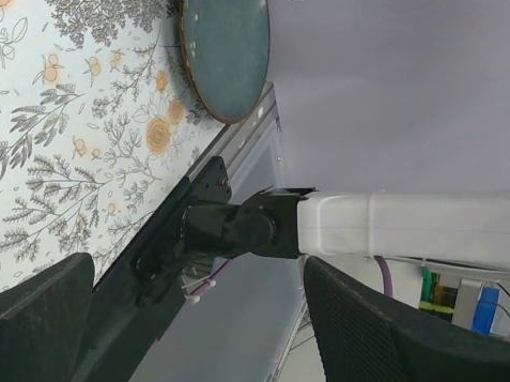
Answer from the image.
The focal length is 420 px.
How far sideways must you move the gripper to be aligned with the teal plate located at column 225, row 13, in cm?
3.0 centimetres to the right.
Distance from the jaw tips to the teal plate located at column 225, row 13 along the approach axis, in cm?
About 41.8 centimetres.
